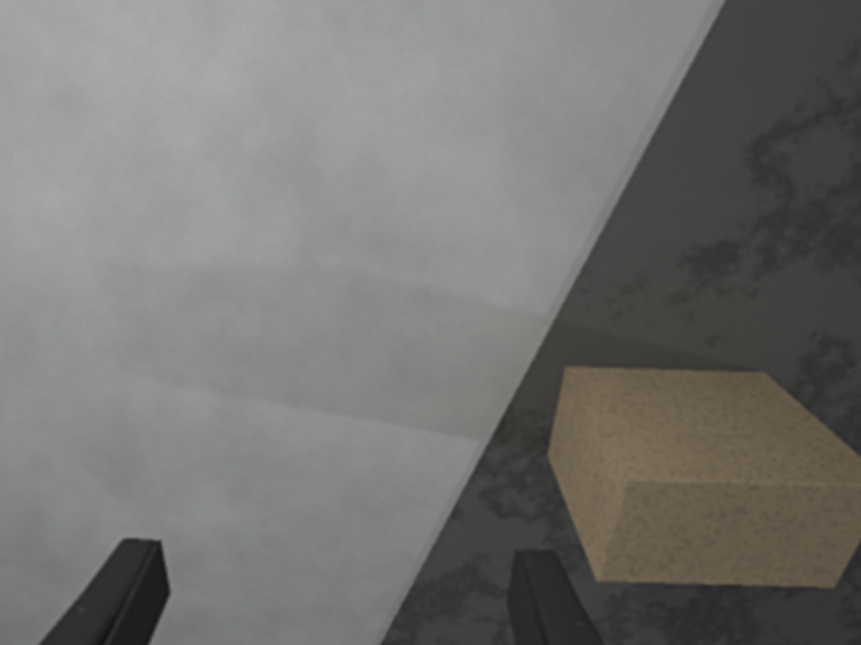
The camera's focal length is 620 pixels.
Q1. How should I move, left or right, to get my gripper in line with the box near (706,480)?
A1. Right

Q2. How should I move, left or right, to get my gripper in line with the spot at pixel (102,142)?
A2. Left

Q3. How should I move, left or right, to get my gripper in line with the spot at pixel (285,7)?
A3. Left

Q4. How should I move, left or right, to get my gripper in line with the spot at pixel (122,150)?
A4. Left

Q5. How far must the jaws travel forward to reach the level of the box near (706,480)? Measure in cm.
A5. 7.2 cm

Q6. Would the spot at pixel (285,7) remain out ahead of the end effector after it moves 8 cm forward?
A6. Yes

